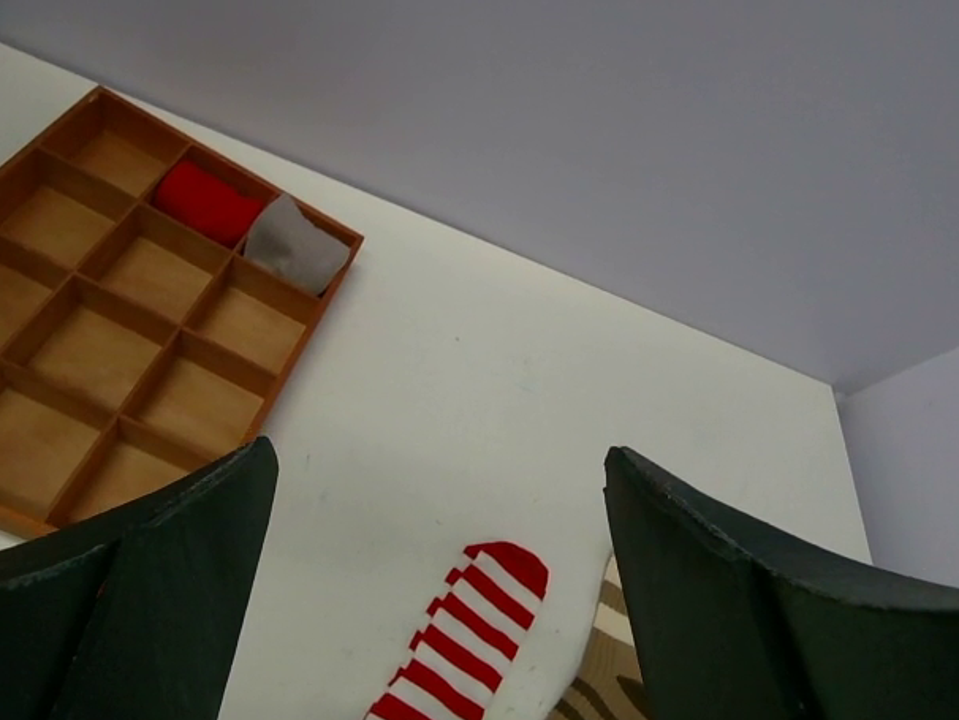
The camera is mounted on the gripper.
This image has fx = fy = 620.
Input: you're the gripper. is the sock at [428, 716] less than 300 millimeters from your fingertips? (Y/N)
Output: N
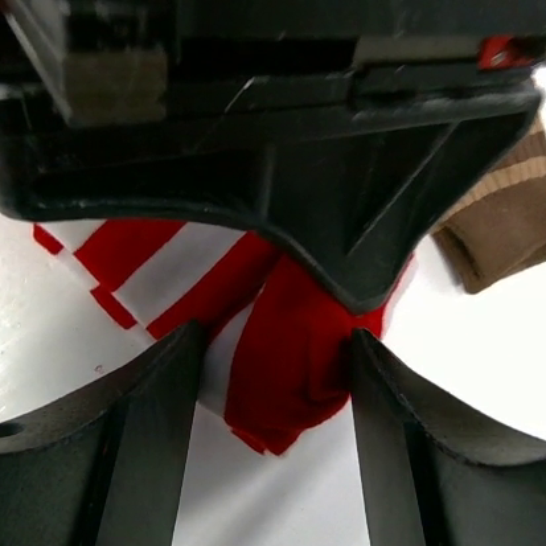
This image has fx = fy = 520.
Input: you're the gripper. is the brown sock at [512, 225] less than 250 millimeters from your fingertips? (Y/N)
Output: Y
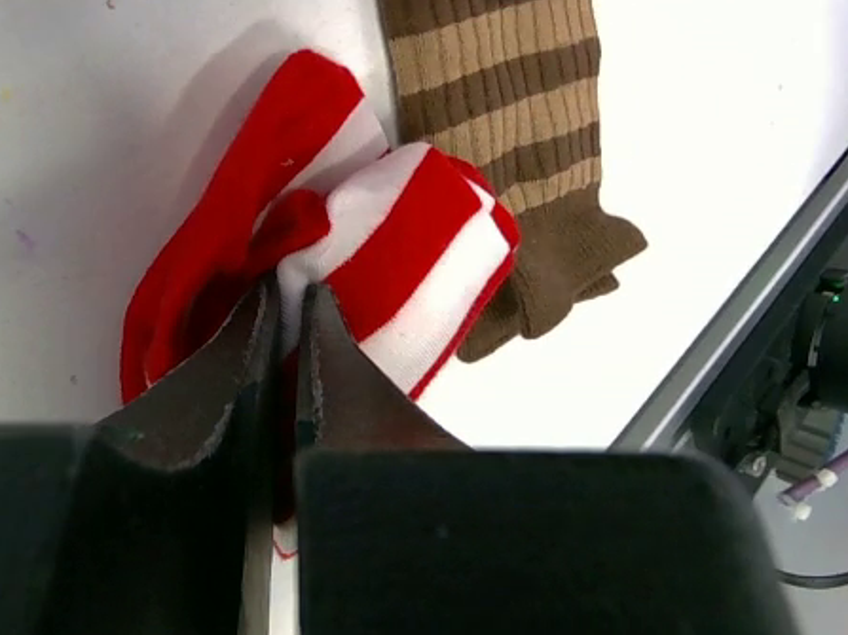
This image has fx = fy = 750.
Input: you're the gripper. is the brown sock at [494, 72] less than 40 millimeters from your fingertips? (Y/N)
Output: N
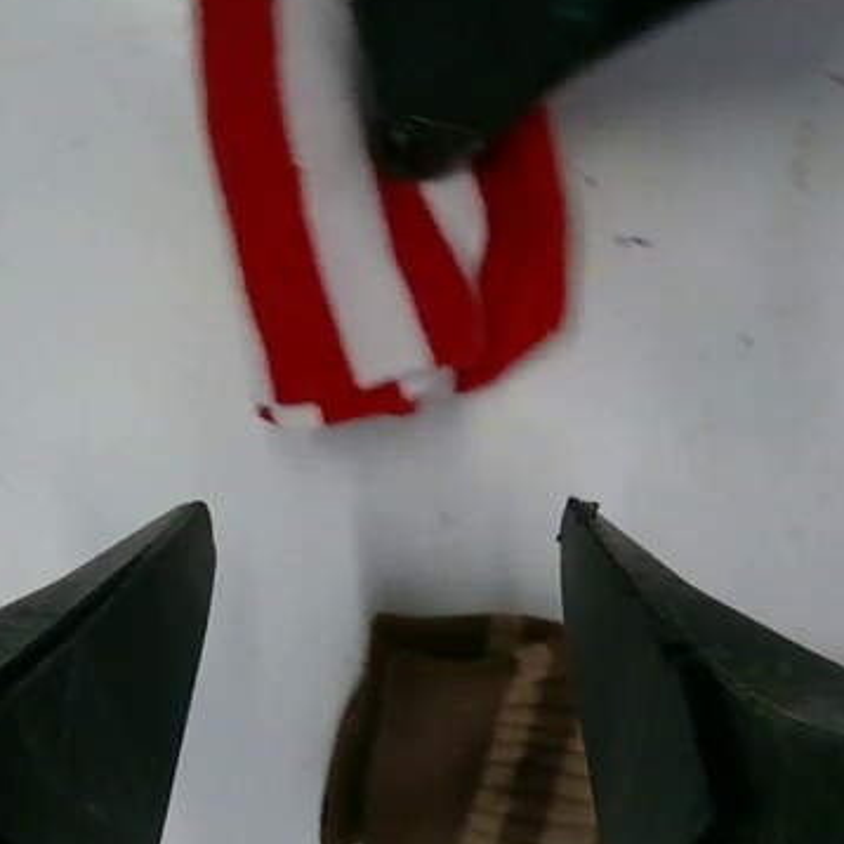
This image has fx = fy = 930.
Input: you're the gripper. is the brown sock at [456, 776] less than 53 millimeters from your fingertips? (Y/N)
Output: N
